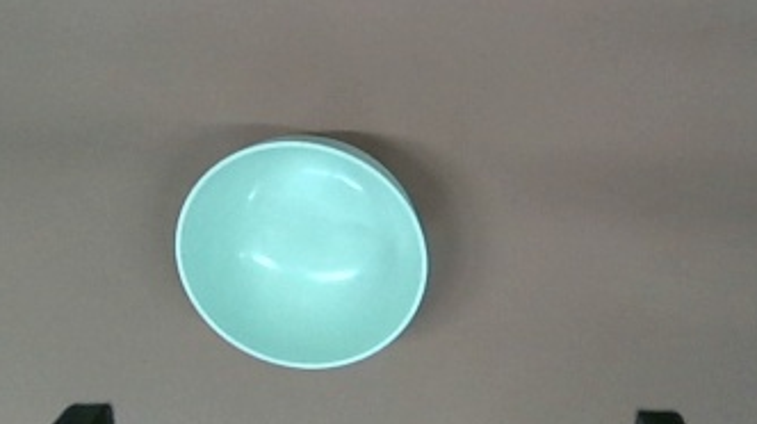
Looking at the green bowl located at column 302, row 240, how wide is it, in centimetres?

13.3 cm

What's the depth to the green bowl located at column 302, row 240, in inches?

20.3 in

